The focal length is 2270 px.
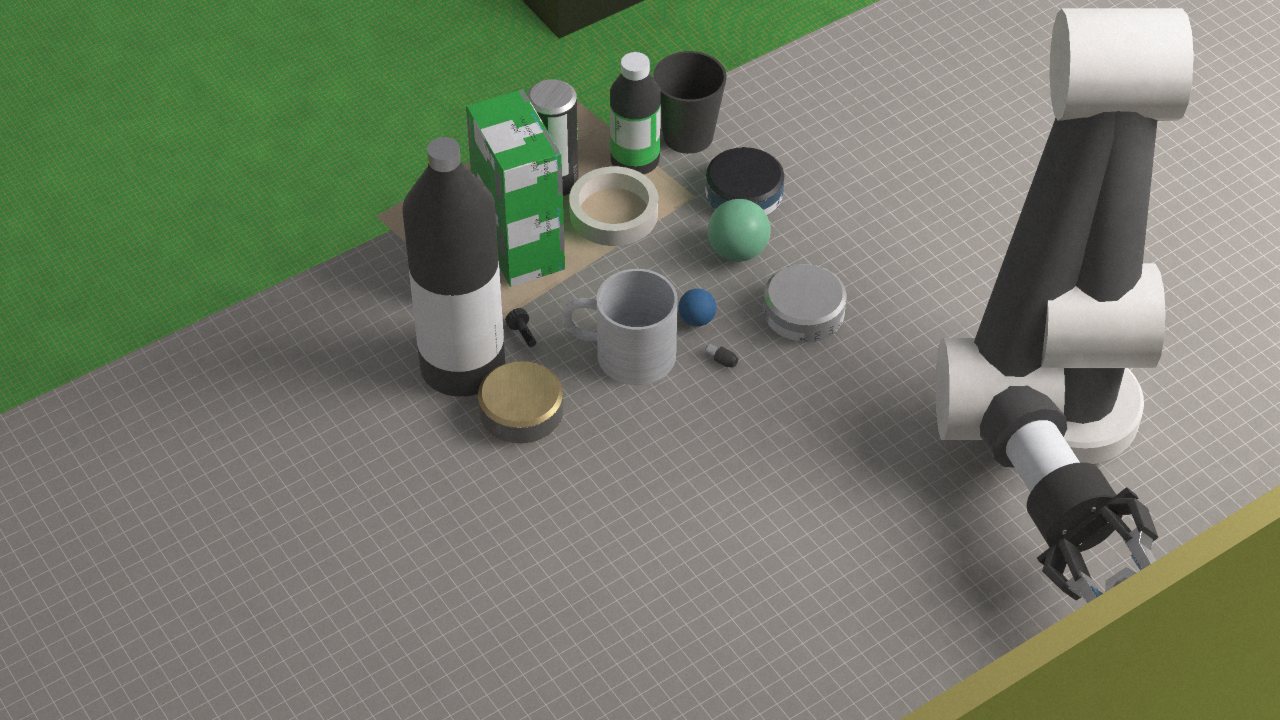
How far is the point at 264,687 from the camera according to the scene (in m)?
2.09

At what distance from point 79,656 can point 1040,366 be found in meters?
0.94

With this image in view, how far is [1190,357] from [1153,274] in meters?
0.23

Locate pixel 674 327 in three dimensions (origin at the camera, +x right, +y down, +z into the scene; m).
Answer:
(0.035, -0.033, 2.292)

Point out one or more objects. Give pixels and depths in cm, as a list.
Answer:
- plug (722,355): 232.7 cm
- can (745,178): 246.2 cm

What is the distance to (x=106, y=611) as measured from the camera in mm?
2143

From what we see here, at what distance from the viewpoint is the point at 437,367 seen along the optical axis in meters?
2.28

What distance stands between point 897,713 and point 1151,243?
2.180 ft

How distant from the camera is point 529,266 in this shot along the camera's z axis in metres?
2.39

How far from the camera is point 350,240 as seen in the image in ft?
11.38

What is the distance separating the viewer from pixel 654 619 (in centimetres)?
213.9

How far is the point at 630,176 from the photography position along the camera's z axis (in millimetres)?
2479

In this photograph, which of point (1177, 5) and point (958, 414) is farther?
point (1177, 5)

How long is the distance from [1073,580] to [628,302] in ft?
1.82

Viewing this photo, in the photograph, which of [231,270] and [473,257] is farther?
[231,270]

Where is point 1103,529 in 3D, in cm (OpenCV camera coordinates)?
(42.9, 15.7, 210.4)

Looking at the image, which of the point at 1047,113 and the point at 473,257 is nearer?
the point at 473,257

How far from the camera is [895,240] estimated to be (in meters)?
2.45
